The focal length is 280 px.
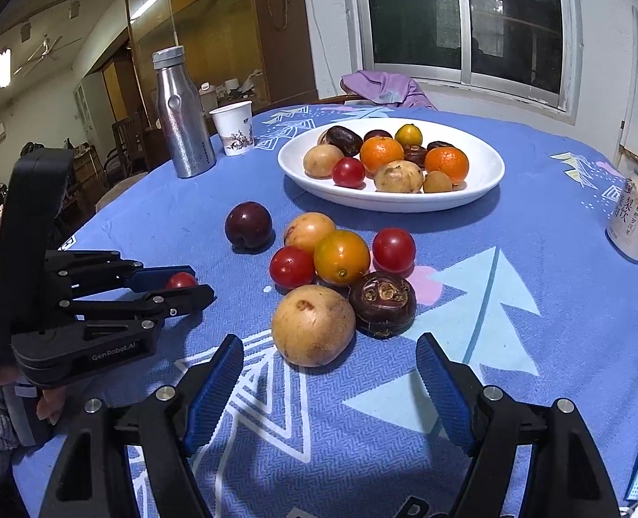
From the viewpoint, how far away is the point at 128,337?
4.35 inches

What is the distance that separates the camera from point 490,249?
0.198 metres

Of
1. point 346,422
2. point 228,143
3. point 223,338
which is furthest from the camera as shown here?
point 228,143

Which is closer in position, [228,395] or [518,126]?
[228,395]

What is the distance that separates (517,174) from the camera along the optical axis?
28.9 centimetres

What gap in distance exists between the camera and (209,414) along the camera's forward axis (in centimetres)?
7.6

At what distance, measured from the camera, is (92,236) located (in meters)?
0.308

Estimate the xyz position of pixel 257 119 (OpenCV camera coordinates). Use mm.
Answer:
(-153, -339, 606)

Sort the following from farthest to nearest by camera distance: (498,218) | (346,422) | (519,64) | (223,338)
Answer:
(519,64) → (498,218) → (223,338) → (346,422)

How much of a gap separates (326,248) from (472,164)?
0.237 metres

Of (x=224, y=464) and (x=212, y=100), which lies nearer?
(x=224, y=464)

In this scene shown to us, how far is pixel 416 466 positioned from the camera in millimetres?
98

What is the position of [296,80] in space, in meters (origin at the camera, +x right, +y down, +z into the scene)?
(-0.124, -0.929, 1.225)

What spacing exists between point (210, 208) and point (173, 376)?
20.9 cm

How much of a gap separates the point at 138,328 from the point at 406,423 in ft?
0.478

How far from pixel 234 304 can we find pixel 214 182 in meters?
0.239

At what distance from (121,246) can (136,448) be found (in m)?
0.246

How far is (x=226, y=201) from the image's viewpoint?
0.311m

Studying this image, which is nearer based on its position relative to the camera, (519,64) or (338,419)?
(338,419)

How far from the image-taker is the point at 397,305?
5.97 inches

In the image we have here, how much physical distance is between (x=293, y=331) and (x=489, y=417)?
0.320ft

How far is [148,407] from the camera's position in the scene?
0.206 feet

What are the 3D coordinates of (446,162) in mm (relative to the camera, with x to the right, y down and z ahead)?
(122, -94, 236)
